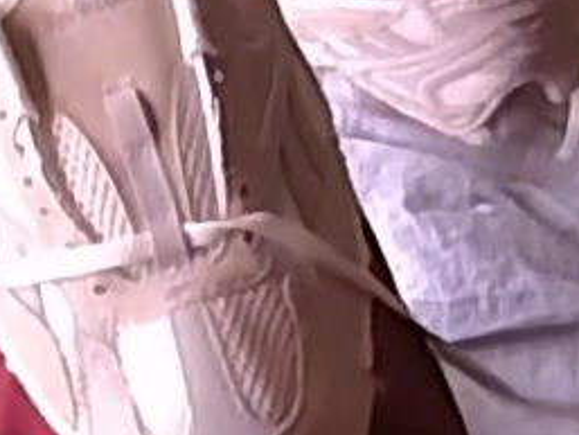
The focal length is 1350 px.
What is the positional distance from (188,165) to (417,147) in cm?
56.6

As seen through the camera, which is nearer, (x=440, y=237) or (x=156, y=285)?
(x=156, y=285)

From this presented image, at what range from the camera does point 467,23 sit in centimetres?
89.9

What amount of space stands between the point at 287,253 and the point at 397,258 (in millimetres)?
501

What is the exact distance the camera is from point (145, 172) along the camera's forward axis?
0.434 m

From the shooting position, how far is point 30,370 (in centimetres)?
46.4

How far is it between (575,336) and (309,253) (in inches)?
21.64

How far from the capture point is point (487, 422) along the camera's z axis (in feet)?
3.105

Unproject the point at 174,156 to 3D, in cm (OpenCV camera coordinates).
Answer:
(-3.7, -2.0, 43.6)

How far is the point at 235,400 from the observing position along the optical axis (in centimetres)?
42.0

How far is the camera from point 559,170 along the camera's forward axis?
1.013 meters

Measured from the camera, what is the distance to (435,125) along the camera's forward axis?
0.952 m

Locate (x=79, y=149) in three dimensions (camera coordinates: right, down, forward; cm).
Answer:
(-6.8, -2.2, 43.4)

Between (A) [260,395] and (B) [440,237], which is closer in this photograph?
(A) [260,395]

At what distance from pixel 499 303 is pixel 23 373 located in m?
0.527

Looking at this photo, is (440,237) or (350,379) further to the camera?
(440,237)

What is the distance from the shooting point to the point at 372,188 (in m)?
0.958

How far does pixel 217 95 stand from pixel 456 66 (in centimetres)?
50.6

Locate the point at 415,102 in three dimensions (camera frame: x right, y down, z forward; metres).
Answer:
(0.086, -0.079, 0.947)

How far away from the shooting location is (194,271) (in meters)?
0.434
